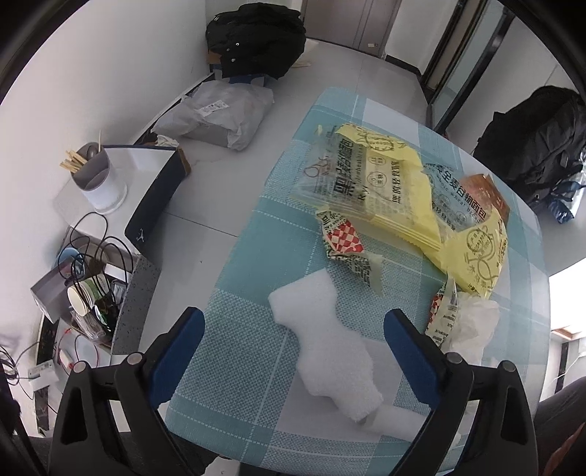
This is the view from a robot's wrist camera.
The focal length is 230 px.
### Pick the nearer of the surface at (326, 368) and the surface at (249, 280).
That's the surface at (326, 368).

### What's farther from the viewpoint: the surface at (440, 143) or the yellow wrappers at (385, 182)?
Probably the surface at (440, 143).

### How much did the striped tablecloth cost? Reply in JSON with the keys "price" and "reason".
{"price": null, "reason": "The photo doesn't show what the tablecloth cost, so I can't tell."}

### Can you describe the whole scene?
A table covered in blue, white and grey stripes holds several crumpled wrappers, some of them yellow, and a lumpy white object. Dark gripper fingers reach in from the bottom of the view. Around the table are a pale floor with bags on it, and a small stand with a cup and tangled wires on the left.

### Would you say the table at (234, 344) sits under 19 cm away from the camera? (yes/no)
yes

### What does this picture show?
It shows a table with a blue and white striped cover, with crumpled wrappers and a lumpy white object lying on it and dark gripper fingers at the bottom edge.

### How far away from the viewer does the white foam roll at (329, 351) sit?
About 11.1 cm from the camera.

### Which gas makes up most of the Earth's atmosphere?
Nitrogen

